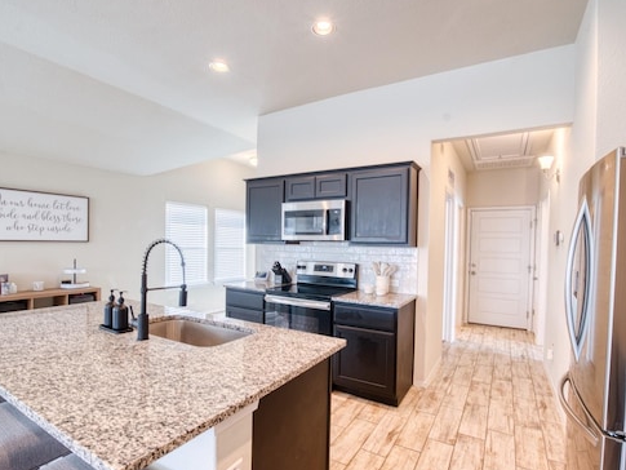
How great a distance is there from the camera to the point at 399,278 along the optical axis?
3434mm

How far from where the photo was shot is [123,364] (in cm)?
121

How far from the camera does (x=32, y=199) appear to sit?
12.9ft

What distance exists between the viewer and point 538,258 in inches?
210

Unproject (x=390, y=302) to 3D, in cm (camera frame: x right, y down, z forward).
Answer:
(64, 58, 293)

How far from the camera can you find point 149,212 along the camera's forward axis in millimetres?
5330

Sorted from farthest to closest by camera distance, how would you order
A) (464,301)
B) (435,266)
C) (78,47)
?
(464,301) > (435,266) > (78,47)

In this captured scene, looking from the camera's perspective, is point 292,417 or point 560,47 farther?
point 560,47

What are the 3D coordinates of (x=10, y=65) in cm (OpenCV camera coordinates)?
(-246, -137, 264)

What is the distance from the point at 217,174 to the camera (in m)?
6.62

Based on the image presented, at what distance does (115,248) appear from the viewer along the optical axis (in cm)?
487

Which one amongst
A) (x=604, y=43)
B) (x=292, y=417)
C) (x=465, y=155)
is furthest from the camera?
(x=465, y=155)

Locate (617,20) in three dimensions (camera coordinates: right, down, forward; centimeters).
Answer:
(167, -118, 210)

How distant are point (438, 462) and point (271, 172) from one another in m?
3.27

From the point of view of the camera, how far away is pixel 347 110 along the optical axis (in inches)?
147

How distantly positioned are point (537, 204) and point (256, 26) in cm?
521

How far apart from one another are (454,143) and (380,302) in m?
2.68

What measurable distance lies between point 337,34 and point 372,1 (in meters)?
0.39

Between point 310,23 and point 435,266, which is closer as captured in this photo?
point 310,23

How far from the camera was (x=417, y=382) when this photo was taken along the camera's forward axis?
3369 mm

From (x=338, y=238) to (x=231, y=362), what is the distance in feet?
7.28

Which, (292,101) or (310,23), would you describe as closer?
(310,23)

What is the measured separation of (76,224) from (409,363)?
446cm
